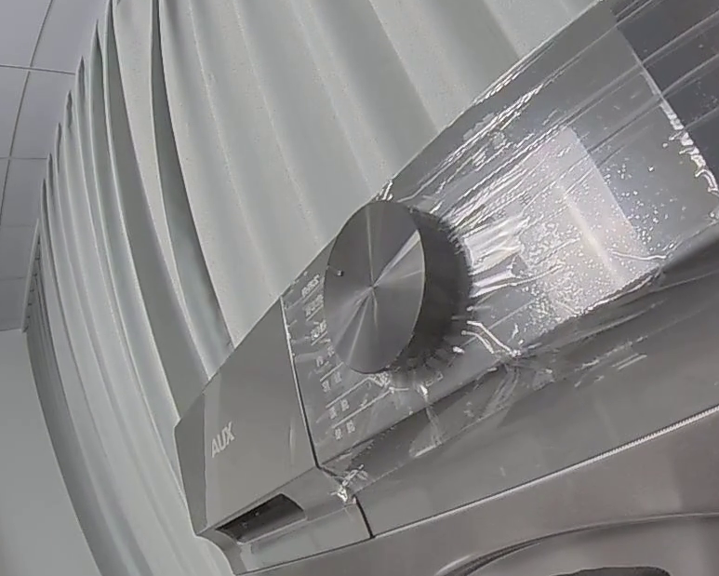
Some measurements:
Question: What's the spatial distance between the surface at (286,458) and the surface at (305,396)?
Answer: roughly 1.5 inches

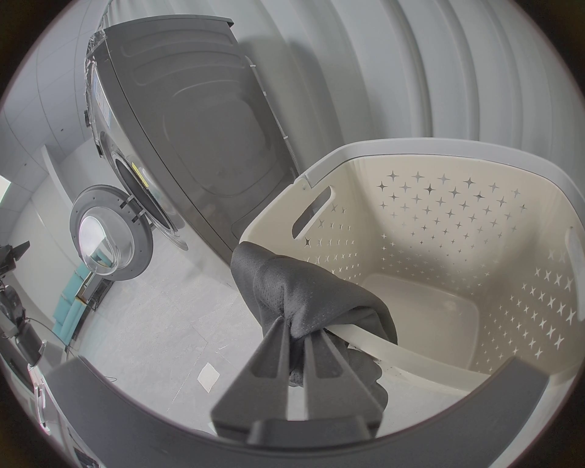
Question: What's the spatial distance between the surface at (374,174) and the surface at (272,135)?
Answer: roughly 12.5 inches

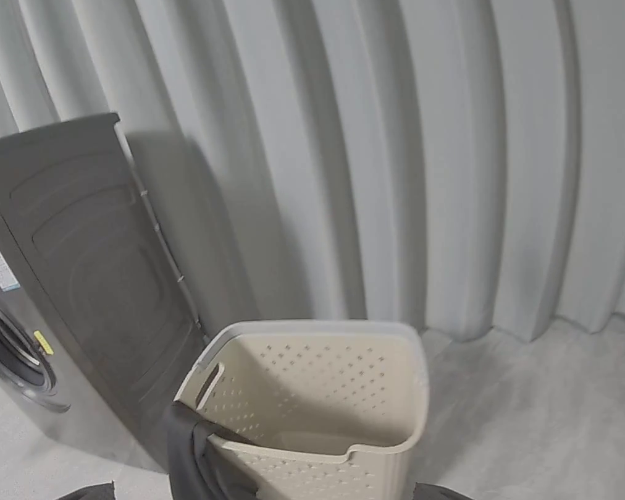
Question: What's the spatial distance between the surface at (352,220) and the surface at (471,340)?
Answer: roughly 20.7 inches

